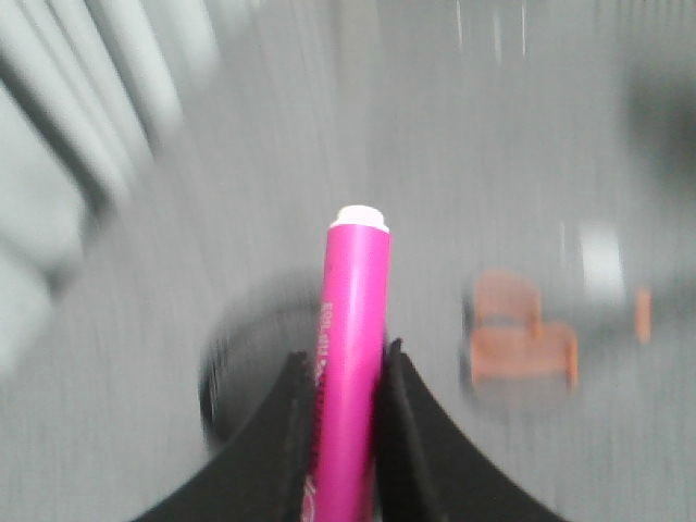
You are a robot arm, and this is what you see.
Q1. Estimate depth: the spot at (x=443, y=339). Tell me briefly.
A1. I'd estimate 13.8 in.

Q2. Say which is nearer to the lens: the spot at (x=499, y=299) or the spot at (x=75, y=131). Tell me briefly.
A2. The spot at (x=499, y=299) is closest.

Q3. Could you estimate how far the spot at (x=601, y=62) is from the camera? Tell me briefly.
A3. Maybe 22.4 in.

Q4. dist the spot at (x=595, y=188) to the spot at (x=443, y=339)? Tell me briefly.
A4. My estimate is 7.6 in.

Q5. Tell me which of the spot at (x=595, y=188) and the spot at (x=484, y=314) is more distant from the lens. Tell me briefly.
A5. The spot at (x=595, y=188), I'd say.

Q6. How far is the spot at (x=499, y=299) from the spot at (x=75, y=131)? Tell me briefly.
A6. 15.3 in

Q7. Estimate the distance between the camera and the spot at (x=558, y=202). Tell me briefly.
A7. I'd estimate 16.9 in.

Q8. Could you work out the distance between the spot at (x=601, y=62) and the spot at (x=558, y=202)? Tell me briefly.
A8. They're about 9.2 in apart.

